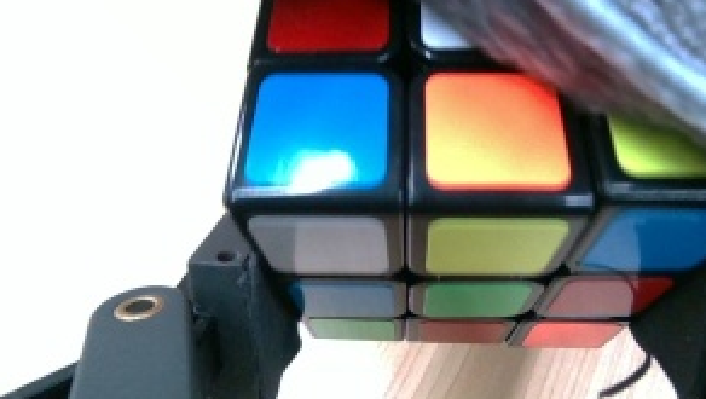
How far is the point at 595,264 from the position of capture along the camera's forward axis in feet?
0.235

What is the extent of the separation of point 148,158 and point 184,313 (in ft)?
0.551

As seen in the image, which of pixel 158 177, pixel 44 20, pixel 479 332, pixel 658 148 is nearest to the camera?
pixel 658 148

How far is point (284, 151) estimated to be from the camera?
0.064 m

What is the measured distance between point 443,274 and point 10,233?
202mm

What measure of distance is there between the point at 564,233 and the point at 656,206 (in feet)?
0.036

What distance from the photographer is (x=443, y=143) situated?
6.3 centimetres

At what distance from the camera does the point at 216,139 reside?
22.5 cm

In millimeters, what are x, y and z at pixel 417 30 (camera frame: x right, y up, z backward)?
(9, 23, -70)

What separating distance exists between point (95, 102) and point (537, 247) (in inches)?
9.29

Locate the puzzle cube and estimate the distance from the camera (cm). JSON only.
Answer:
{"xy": [436, 187], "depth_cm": 6.0}

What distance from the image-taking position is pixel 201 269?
0.076 m

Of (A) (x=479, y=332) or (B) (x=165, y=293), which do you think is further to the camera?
(A) (x=479, y=332)

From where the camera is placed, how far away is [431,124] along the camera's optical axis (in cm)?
6.4

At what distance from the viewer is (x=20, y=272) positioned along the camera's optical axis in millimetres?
206

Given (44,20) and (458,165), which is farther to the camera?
(44,20)

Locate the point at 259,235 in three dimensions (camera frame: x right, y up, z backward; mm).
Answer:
(-12, -5, -68)

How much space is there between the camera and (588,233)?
0.064 meters
